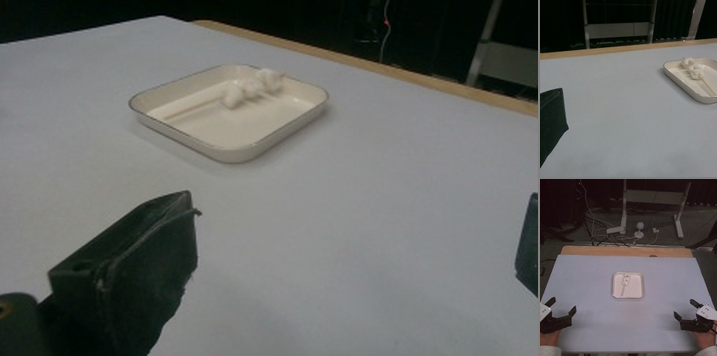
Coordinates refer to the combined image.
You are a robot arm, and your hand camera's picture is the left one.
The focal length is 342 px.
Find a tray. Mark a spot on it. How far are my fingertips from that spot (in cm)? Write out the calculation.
Where the fingertips would meet: pixel (348, 206), depth ≈ 11.2 cm
Tray: pixel (298, 119), depth ≈ 30.6 cm
Ahead = object depth - fingertip depth = 30.6 - 11.2 = 19.4 cm
Right of the fingertips ≈ -2.9 cm
Down from the fingertips ≈ -6.7 cm
Total distance = √(ahead² + right² + down²) = √(19.4² + (-2.9)² + (-6.7)²) = 20.7 cm
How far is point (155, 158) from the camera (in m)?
0.277
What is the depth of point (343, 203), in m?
0.244
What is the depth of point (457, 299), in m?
0.187
